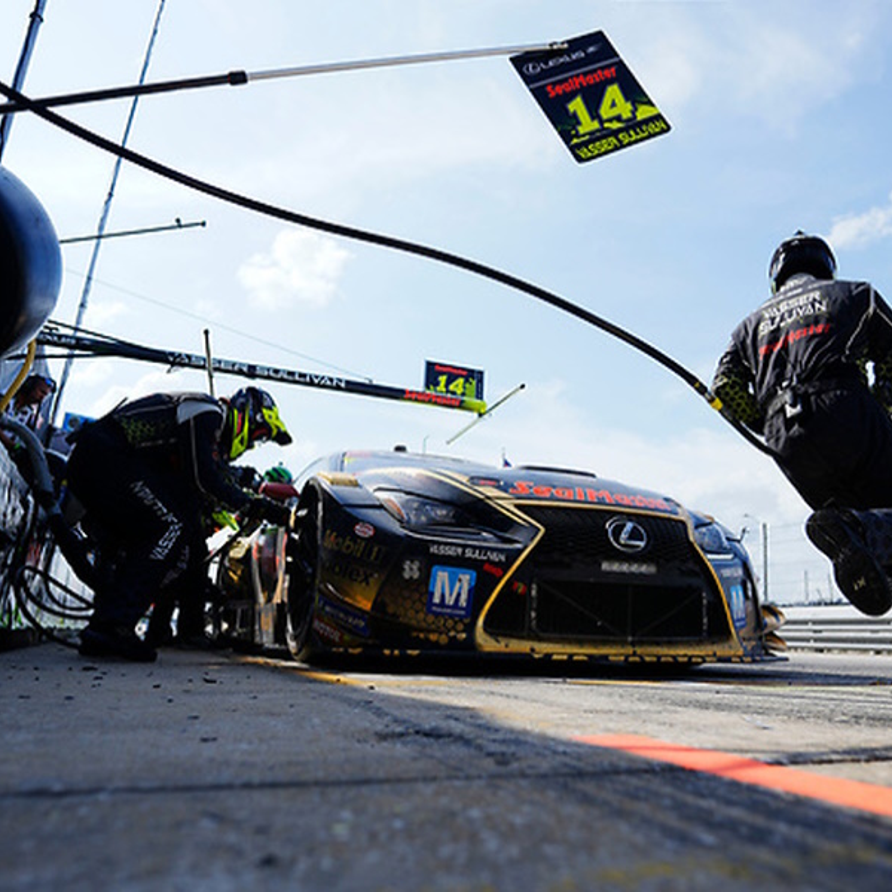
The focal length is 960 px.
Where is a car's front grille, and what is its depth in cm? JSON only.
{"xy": [608, 586], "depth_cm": 362.7}
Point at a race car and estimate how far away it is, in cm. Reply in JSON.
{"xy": [488, 570], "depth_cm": 355.6}
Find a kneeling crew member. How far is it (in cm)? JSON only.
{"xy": [161, 497], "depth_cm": 415.7}
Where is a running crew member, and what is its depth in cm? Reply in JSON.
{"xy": [851, 446], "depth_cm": 316.1}
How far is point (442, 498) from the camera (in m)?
3.80
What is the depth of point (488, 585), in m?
3.55
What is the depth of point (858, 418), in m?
3.15
